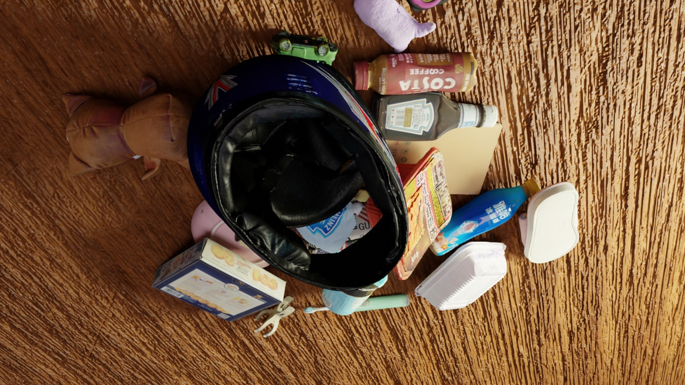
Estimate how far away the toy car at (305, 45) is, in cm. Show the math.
Edge pixels: (272, 39), (337, 52)
Real size: about 9.2 cm
Size in the image = sqrt((337 - 272)^2 + (52 - 39)^2) = 66 px
Focal length: about 490 px
Distance from the camera = focal length * real size / size in the image = 490 * 9.2 / 66 = 68.3 cm
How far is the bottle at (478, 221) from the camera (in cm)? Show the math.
Edge pixels: (429, 247), (540, 189)
Real size: about 22.6 cm
Size in the image = sqrt((540 - 429)^2 + (247 - 189)^2) = 125 px
Distance from the camera = focal length * real size / size in the image = 490 * 22.6 / 125 = 88.6 cm
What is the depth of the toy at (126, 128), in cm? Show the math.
Edge pixels: (66, 128), (187, 128)
Real size: about 17.3 cm
Size in the image = 187 - 66 = 121 px
Distance from the camera = focal length * real size / size in the image = 490 * 17.3 / 121 = 70.1 cm
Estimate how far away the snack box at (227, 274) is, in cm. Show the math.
Edge pixels: (172, 258), (272, 306)
Real size: about 20.5 cm
Size in the image = sqrt((272 - 172)^2 + (306 - 258)^2) = 111 px
Distance from the camera = focal length * real size / size in the image = 490 * 20.5 / 111 = 90.5 cm
